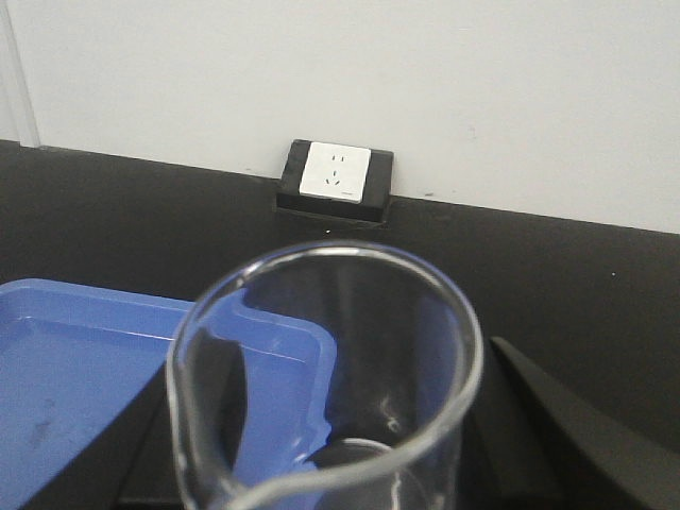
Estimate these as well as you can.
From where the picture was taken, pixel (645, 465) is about 69 millimeters away.
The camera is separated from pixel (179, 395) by 89 millimeters.
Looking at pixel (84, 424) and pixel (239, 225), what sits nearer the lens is pixel (84, 424).
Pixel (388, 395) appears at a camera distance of 118 millimeters.
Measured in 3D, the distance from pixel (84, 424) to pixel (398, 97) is 528 millimeters.
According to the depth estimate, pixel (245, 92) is 748 millimeters from the camera.
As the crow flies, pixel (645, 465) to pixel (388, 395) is 57 millimeters.
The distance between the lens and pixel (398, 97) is 710 millimeters.
